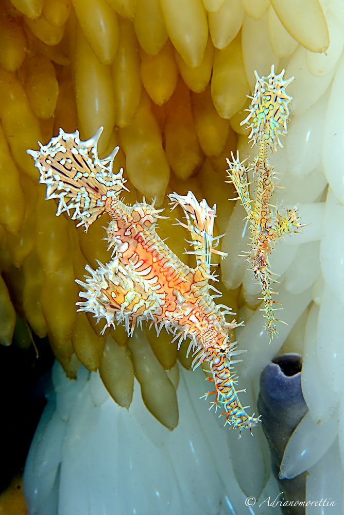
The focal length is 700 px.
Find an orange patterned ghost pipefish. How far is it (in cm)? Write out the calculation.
Position in the image: (145, 262)
Edges: (54, 139), (258, 419)
Size in the image = sqrt((258 - 54)^2 + (419 - 139)^2) = 346 px
Real size ≈ 9.0 cm
Depth = focal length * real size / size in the image = 700 * 9.0 / 346 = 18.2 cm
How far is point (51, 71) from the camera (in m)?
0.20
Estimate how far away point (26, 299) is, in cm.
22.1
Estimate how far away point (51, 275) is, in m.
0.21
